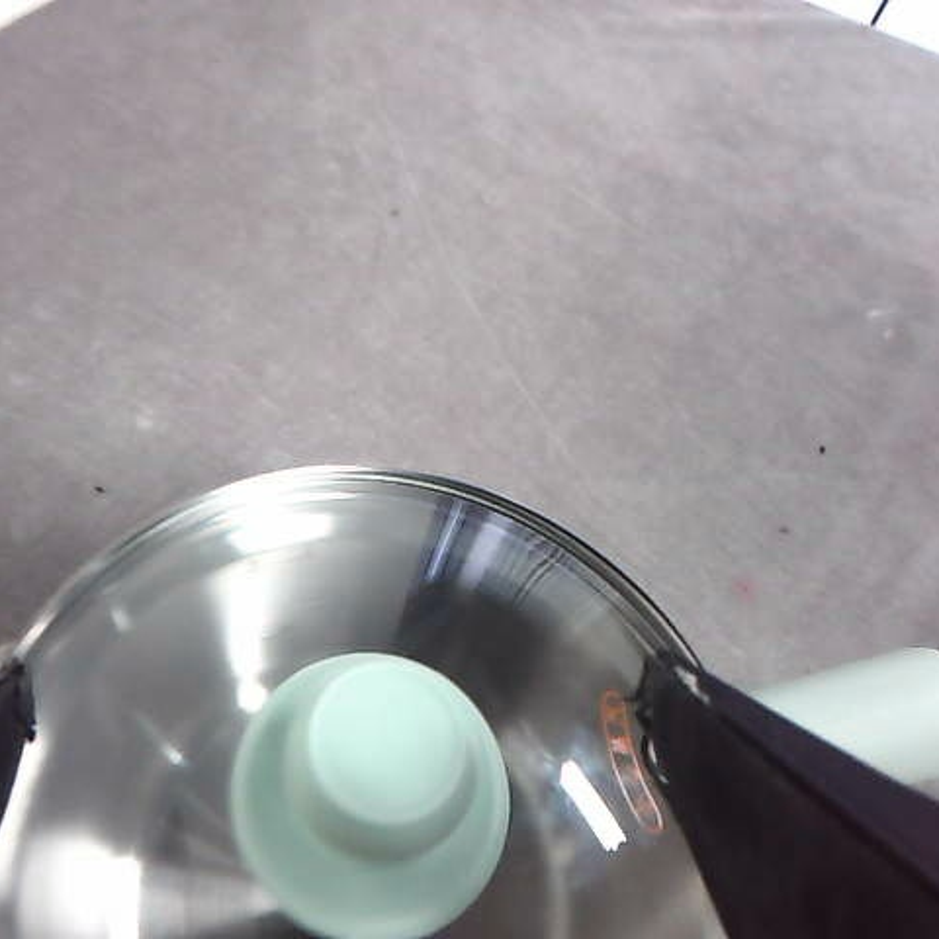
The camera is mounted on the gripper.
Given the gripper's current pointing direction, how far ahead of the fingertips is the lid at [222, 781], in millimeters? 35 millimetres.
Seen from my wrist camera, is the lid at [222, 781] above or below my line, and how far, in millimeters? Down 45 millimetres.
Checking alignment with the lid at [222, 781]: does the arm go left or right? Left.
